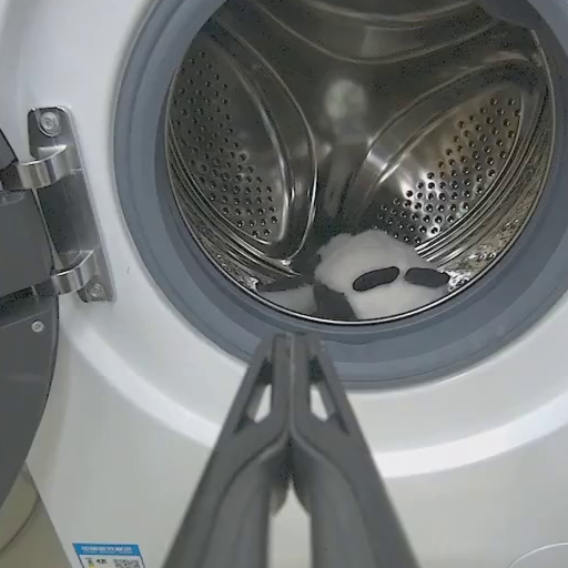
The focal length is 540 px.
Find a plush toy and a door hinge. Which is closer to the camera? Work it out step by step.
Plush toy: at (374, 280), depth: about 57.6 cm
Door hinge: at (48, 174), depth: about 34.5 cm
Comparison: 34.5 < 57.6
Closer to the camera: door hinge
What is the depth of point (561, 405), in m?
0.433
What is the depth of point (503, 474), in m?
0.456
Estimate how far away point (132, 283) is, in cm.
41.2
